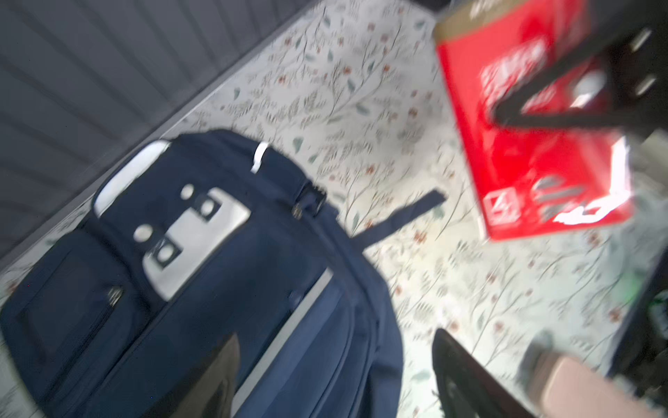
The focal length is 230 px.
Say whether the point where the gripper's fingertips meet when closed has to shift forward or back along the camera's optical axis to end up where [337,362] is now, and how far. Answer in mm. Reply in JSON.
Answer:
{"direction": "forward", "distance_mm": 107}

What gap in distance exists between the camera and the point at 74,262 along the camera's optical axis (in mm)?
260

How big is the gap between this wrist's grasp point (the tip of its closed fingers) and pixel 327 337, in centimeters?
12.9

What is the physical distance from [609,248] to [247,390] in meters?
0.48

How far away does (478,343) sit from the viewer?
30.1cm

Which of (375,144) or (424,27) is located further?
(424,27)

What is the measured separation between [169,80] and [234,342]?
507mm

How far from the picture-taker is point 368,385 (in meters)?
0.22

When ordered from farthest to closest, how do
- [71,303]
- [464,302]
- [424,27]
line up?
[424,27], [464,302], [71,303]

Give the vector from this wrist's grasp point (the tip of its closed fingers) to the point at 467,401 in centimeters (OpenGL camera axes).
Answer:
(4.0, -0.2, 2.5)

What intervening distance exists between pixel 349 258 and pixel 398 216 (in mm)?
125

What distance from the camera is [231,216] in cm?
25.8

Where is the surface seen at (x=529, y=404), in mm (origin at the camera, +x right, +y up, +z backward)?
(233, -217, -277)

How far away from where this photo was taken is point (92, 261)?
0.26m

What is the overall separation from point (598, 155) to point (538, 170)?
0.03m

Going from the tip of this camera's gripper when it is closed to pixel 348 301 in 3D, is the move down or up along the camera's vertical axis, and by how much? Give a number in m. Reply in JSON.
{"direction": "down", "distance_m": 0.032}

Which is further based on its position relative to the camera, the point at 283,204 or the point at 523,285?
the point at 523,285

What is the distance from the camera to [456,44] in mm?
170

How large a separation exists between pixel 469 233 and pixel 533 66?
23.5cm

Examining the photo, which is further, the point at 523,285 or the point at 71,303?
the point at 523,285

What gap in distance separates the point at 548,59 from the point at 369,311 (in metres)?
0.23

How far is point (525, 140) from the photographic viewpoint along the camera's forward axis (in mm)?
164

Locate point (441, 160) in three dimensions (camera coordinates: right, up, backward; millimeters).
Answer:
(175, 74, -383)

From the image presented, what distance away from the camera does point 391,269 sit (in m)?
0.34

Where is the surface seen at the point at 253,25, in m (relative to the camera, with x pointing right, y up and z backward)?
(-0.167, 0.353, -0.483)

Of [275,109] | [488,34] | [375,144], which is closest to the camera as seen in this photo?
[488,34]

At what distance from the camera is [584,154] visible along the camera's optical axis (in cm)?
15.2
